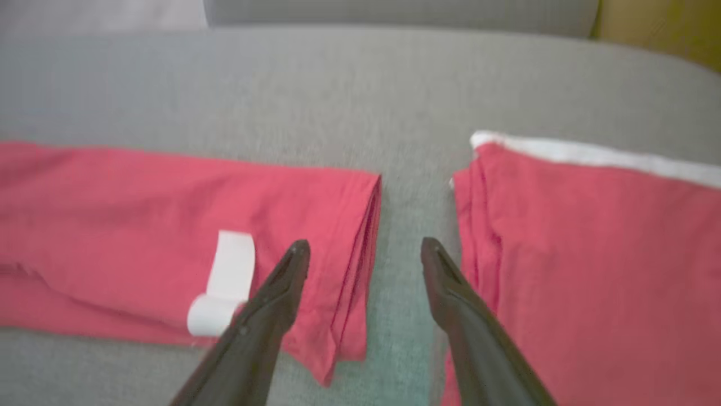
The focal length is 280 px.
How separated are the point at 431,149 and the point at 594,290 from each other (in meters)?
0.128

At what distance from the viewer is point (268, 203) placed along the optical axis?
0.171 metres

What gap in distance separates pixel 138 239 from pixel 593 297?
0.259m

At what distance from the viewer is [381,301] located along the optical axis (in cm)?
16.7

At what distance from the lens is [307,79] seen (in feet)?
0.790

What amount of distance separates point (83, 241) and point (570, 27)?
539 mm

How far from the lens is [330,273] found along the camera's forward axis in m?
0.148

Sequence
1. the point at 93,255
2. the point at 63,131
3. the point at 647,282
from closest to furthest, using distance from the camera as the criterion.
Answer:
the point at 647,282
the point at 93,255
the point at 63,131

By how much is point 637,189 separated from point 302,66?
0.858 ft

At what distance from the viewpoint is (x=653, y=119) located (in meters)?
0.204

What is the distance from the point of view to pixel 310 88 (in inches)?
9.29

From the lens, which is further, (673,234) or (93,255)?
(93,255)

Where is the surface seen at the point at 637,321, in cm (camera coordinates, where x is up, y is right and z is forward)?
(-4.7, 13.3, 12.8)

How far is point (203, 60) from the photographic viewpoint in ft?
0.878

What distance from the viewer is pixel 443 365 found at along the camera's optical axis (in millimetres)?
154

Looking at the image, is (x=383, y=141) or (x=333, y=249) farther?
(x=383, y=141)

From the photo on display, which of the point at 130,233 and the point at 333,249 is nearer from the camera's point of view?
the point at 333,249

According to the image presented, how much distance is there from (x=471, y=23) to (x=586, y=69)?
173 mm

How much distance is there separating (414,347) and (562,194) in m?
0.118

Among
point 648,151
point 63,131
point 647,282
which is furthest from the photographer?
point 63,131

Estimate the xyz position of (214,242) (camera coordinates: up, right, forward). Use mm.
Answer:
(-11, -89, 167)

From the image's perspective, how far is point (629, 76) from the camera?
0.727ft

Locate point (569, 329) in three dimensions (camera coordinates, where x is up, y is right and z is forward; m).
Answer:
(-0.049, 0.097, 0.126)
